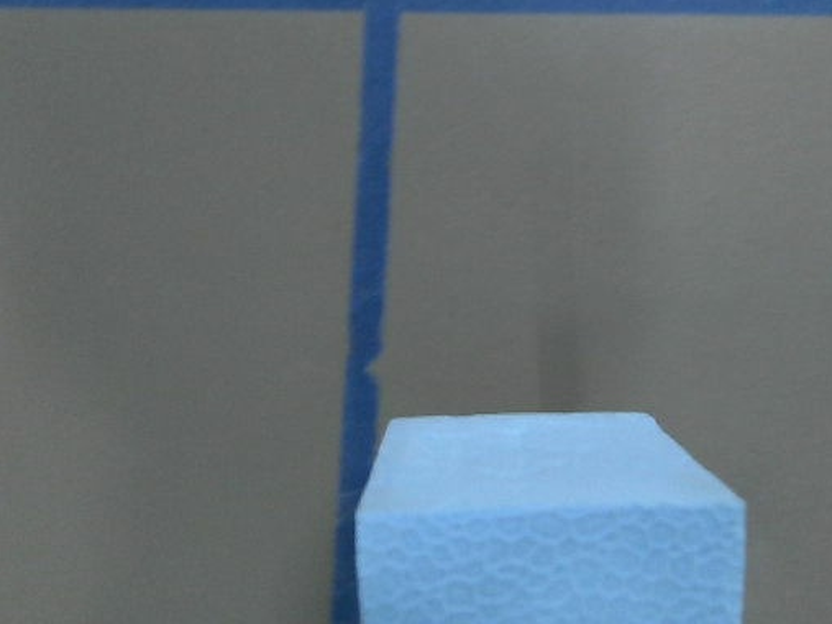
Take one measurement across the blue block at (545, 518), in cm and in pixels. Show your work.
Physical size ~ 5.7 cm
Opposite edges: (356, 518), (744, 518)
Size in the image = 744 - 356 = 388 px
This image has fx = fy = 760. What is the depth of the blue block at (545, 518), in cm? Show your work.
Depth = focal length * physical size / size in the image = 760 * 5.7 / 388 = 11.2 cm
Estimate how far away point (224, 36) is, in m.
0.21
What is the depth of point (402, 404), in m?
0.20
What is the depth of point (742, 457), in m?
0.20
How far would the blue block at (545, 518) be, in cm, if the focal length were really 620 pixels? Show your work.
Depth = focal length * physical size / size in the image = 620 * 5.7 / 388 = 9.1 cm
